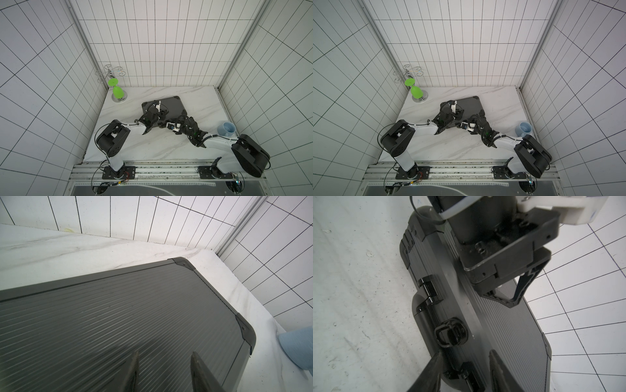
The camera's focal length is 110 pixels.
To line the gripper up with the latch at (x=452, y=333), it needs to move 1.7 centimeters to the left.
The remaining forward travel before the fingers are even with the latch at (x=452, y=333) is 3.4 centimeters.
